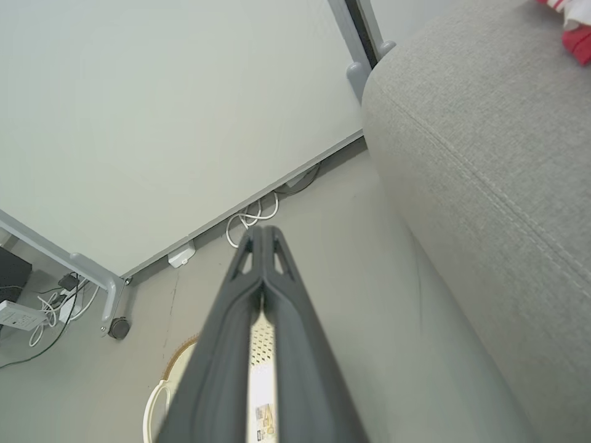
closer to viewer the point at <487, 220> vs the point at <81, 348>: point at <487, 220>
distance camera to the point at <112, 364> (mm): 825
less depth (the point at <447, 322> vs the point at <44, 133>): point at <447, 322>
